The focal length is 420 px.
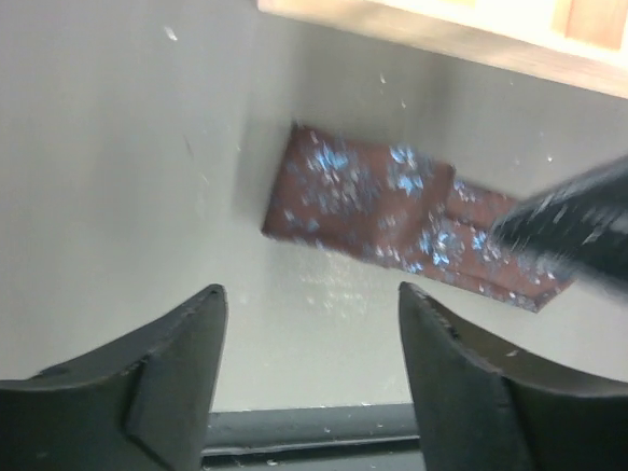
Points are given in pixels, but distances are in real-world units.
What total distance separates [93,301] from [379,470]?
0.779 ft

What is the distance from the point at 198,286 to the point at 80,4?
0.17 metres

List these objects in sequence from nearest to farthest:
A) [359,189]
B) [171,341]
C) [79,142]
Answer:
[171,341], [359,189], [79,142]

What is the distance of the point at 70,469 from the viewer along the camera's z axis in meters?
0.06

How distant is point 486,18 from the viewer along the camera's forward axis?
0.765 feet

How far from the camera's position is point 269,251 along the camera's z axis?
267mm

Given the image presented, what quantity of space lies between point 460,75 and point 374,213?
147mm

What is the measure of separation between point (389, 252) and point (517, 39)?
0.15 metres

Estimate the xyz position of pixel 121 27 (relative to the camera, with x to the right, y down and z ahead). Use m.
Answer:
(-0.105, -0.113, 0.225)

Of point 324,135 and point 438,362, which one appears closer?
point 438,362

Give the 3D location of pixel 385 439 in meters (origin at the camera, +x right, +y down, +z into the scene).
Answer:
(0.054, 0.156, 0.321)

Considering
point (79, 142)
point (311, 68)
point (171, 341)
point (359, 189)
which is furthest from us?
point (311, 68)

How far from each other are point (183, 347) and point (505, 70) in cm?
29.7

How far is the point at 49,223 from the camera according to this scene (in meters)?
0.23

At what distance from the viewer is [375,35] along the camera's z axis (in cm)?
26.4

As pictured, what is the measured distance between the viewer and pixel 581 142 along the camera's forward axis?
1.075 ft

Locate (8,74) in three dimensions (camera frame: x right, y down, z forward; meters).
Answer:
(-0.158, -0.083, 0.213)

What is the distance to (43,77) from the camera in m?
0.22

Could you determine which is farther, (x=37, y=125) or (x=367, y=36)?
(x=367, y=36)

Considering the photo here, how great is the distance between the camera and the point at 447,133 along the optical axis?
29.2cm

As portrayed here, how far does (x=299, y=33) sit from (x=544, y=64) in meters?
0.17

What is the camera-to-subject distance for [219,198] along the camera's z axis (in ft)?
0.83

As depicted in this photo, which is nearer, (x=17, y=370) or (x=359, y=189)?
(x=359, y=189)
